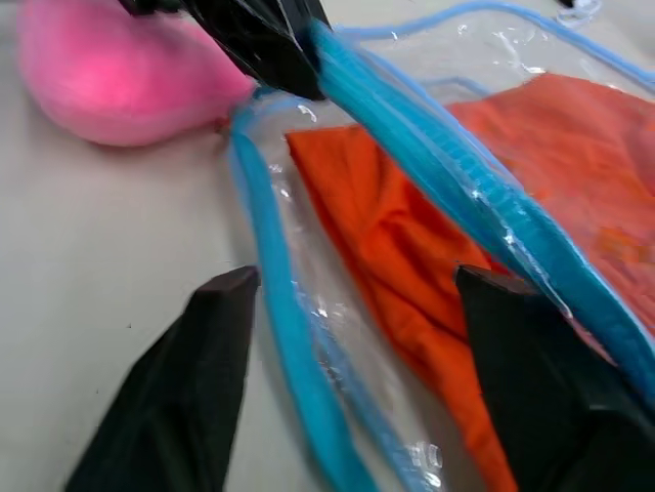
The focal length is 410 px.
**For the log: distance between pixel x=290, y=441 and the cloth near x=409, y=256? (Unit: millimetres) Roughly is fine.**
They're about 73 millimeters apart.

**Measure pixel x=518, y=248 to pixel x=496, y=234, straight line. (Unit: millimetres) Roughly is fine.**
Roughly 4 millimeters in a straight line.

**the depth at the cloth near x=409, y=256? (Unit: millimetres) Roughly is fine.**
Around 146 millimeters.

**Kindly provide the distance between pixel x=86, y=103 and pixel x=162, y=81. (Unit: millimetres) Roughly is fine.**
Just about 31 millimeters.

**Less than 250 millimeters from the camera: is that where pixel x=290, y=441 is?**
yes

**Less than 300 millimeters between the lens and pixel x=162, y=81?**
yes

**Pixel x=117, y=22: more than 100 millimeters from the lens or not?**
yes

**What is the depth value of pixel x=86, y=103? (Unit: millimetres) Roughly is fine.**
Roughly 160 millimeters from the viewpoint.

